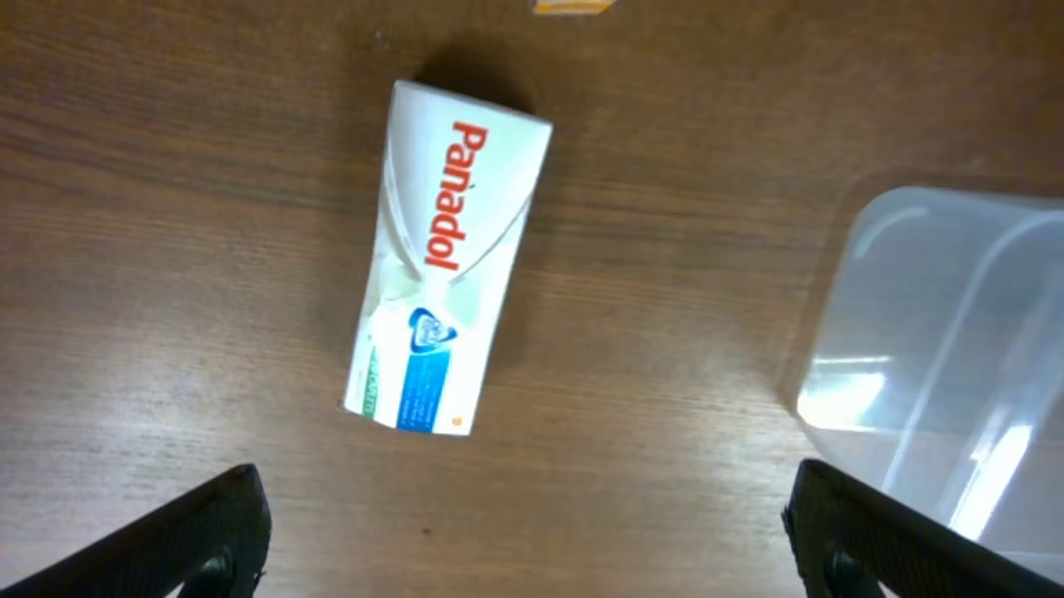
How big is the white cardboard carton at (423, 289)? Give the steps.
Physical size ≈ 11.8 cm
Opposite edges: (387, 425), (475, 100)
Size in the image = √((475 − 387)² + (425 − 100)²) = 337 px
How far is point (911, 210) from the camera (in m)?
0.214
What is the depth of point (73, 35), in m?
0.180
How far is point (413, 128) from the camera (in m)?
0.168
